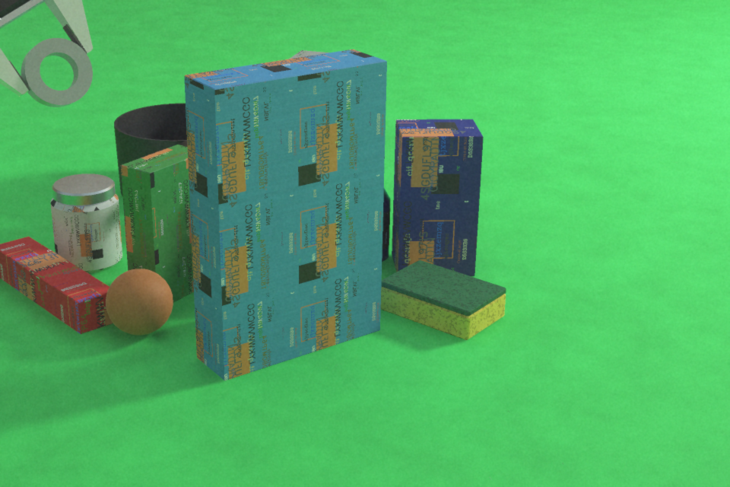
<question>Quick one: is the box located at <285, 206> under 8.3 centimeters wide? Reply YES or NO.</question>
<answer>NO</answer>
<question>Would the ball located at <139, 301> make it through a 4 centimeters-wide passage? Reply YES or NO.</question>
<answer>NO</answer>
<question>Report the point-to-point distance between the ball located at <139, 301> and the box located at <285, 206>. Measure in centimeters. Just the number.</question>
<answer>18.7</answer>
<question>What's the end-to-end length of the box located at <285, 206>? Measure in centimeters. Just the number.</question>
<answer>28.8</answer>
